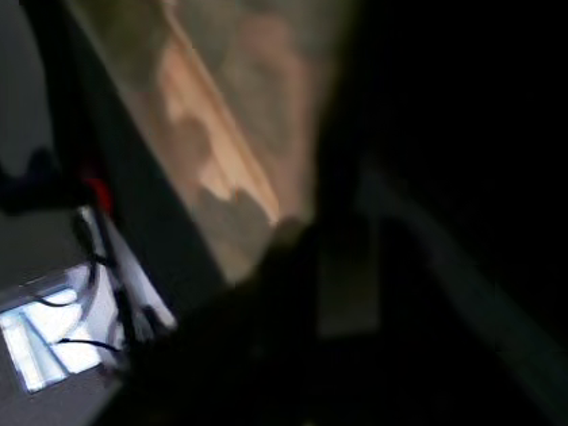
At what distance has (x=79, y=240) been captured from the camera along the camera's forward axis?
83.6cm

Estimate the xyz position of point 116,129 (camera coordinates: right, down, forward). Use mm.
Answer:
(-109, -53, 511)

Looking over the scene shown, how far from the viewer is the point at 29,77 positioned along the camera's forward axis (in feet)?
2.44

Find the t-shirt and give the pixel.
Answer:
(215, 34)

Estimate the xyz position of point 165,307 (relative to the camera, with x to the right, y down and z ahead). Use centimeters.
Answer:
(-9.5, 7.9, 60.4)

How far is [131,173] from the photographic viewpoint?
516 millimetres

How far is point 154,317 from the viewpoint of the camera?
0.69 metres

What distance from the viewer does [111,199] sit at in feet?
2.15

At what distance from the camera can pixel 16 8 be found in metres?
0.71

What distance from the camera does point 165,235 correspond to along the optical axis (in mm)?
482

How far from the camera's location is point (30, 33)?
0.73m
